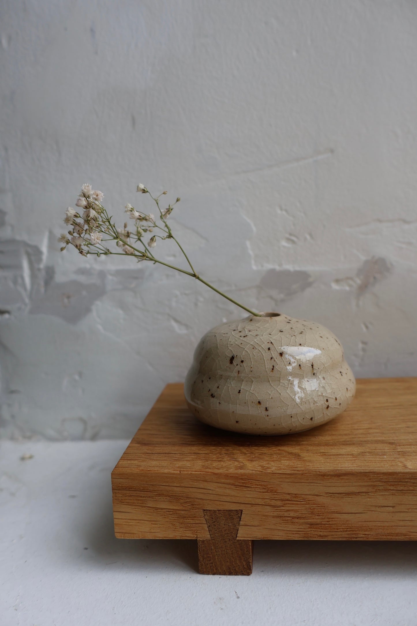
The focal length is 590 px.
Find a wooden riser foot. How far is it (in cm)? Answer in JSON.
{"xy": [224, 546], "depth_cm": 29.3}
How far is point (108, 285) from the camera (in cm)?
43.2
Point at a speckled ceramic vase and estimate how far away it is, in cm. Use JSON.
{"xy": [268, 375], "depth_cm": 30.4}
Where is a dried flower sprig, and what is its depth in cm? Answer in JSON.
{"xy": [124, 238], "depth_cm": 31.1}
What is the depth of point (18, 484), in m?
0.392
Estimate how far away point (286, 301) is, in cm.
42.6
